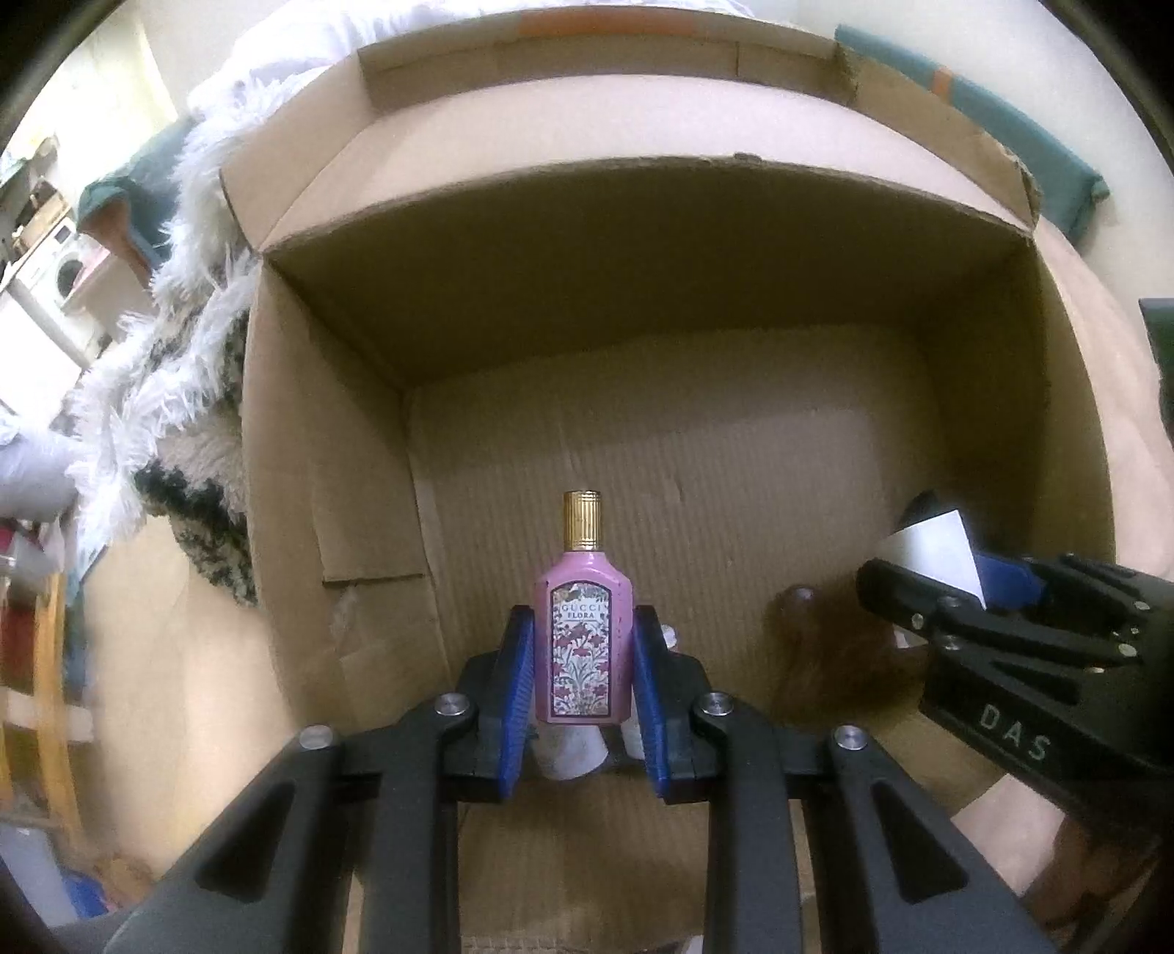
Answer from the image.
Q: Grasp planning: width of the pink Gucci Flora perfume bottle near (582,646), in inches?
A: Looks like 1.0in.
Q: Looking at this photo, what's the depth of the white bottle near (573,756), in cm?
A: Looks like 14.3cm.
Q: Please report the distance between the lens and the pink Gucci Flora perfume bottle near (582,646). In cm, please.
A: That's 10.7cm.
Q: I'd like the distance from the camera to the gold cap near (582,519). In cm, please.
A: 11.5cm or so.
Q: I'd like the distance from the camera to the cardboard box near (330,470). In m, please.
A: Maybe 0.109m.
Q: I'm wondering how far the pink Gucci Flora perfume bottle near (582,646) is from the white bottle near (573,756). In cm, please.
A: 6.7cm or so.
